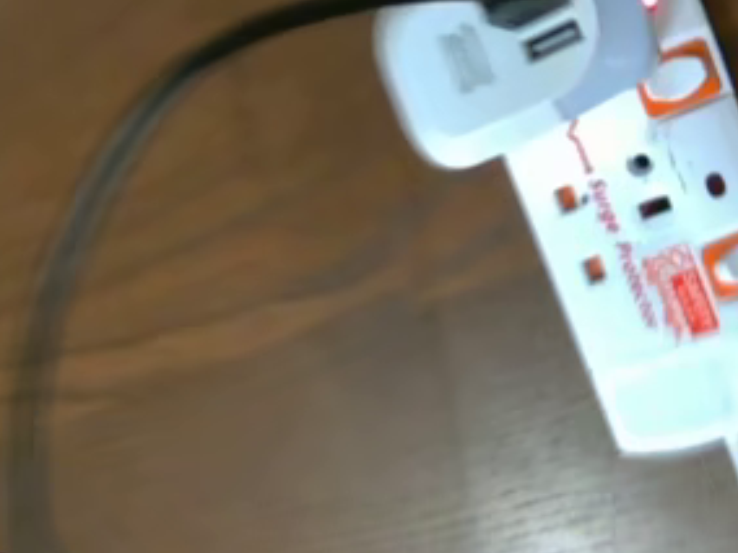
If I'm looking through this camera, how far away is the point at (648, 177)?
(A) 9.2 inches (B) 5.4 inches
(A) 9.2 inches
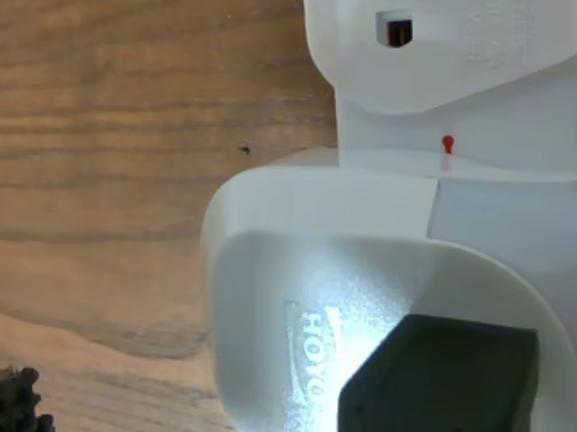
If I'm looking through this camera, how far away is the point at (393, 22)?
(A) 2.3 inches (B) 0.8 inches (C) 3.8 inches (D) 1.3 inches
(C) 3.8 inches
